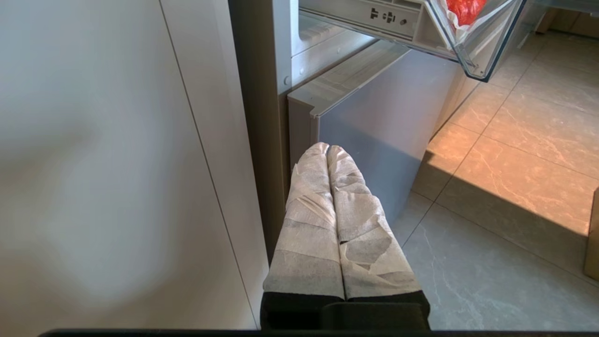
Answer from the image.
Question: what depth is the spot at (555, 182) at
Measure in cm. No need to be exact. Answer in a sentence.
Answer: From where the picture was taken, the spot at (555, 182) is about 128cm away.

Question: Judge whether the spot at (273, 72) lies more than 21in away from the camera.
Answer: no

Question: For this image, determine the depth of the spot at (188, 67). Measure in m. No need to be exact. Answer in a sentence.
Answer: In camera coordinates, the spot at (188, 67) has a depth of 0.26m.

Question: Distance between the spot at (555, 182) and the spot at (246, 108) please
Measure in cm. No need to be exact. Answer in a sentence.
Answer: The estimated distance from the spot at (246, 108) to the spot at (555, 182) is 148cm.

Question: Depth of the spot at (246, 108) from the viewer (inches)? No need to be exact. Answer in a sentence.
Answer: In camera coordinates, the spot at (246, 108) has a depth of 15in.

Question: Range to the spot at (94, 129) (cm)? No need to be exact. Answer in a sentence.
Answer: Relative to the camera, the spot at (94, 129) sits at a depth of 22cm.

